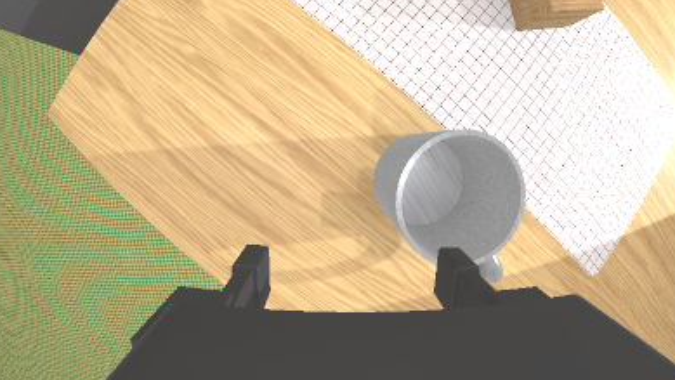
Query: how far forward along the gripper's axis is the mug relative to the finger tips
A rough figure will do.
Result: 14 cm.
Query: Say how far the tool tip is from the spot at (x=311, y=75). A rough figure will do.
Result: 18 cm.
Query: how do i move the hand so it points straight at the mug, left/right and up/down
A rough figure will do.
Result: 9 cm to the right, 0 cm up.
